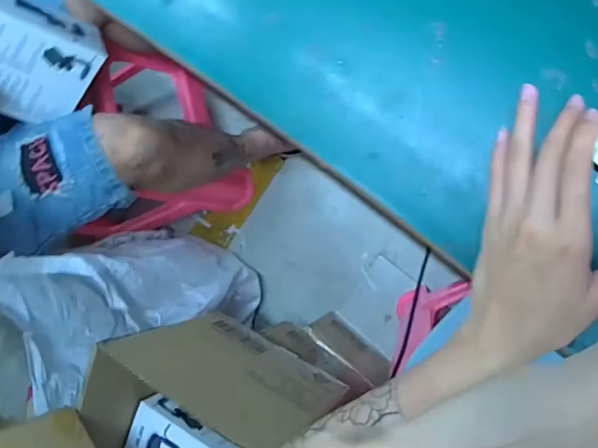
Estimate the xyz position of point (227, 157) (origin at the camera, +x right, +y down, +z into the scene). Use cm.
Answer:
(-12.2, -11.4, 85.8)

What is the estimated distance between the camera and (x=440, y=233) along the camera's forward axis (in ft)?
1.00

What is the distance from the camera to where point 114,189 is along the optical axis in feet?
2.20

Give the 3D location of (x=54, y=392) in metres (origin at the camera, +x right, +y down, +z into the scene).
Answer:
(-0.382, 0.270, 0.697)

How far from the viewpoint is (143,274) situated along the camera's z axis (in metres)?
0.80

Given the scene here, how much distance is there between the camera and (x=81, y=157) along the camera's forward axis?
25.23 inches

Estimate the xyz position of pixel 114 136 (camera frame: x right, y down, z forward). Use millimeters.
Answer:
(-252, -120, 650)

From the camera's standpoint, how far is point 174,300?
0.82 metres

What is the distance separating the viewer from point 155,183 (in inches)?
29.08

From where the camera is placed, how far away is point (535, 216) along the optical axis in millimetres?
247

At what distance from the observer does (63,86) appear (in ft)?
2.20

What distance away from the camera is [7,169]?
0.65 metres
